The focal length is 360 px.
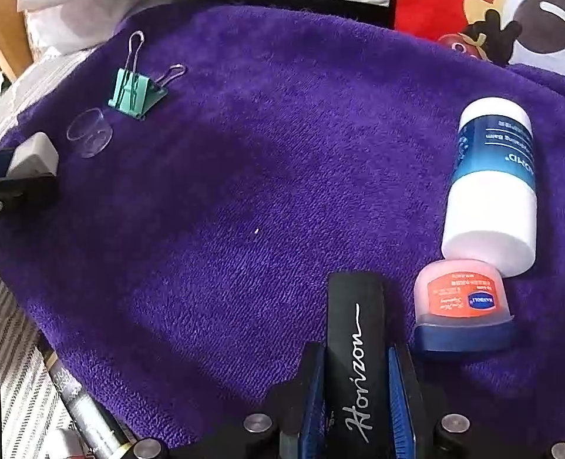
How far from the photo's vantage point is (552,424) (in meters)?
0.077

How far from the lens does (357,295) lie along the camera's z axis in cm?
12.4

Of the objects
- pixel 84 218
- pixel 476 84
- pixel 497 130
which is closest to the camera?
pixel 497 130

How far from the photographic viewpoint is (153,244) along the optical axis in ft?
0.531

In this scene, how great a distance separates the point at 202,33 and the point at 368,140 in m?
0.149

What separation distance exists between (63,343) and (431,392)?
0.124 meters

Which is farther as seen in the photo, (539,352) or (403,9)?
(403,9)

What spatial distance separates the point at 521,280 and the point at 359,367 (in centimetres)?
7.9

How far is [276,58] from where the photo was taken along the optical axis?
21.0 cm

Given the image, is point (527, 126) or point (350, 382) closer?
point (350, 382)

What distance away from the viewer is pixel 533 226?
0.104 meters

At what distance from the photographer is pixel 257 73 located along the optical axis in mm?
212

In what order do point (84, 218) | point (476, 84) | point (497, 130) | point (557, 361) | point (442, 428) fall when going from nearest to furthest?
point (442, 428) < point (557, 361) < point (497, 130) < point (476, 84) < point (84, 218)

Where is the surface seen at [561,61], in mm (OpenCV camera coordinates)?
(132, -90, 127)

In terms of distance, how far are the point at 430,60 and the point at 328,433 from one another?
17.7 centimetres

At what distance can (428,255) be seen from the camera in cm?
13.7

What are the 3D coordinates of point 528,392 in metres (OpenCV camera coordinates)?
(0.086, 0.058, 0.098)

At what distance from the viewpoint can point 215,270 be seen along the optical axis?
0.150 metres

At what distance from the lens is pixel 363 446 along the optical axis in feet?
0.315

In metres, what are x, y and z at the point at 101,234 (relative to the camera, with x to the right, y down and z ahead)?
(-0.095, 0.001, 0.171)

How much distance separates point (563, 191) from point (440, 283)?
0.091 meters

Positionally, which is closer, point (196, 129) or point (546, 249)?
point (546, 249)

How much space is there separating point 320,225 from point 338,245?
1.2 cm
